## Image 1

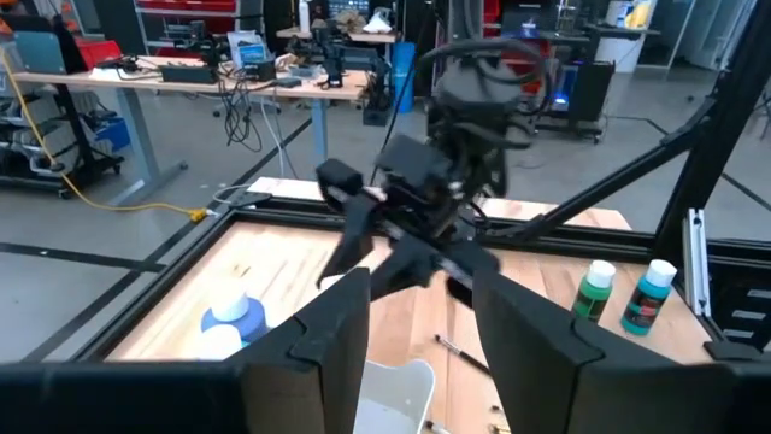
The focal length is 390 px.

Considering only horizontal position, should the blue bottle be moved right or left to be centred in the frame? right
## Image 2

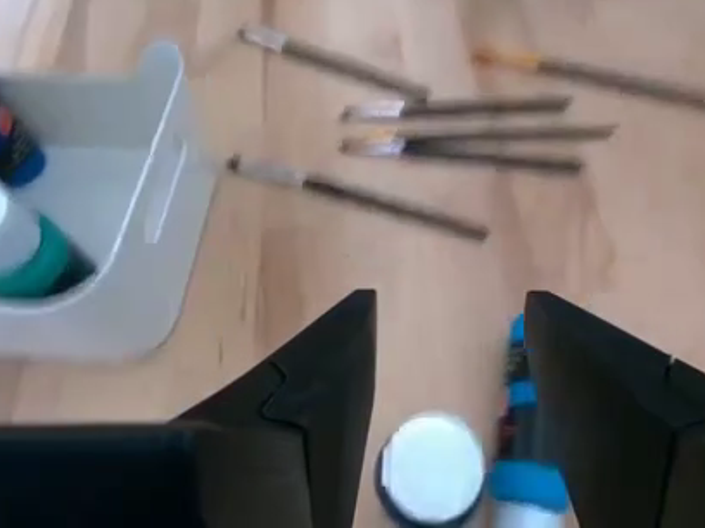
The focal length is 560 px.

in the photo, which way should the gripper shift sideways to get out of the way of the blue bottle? left
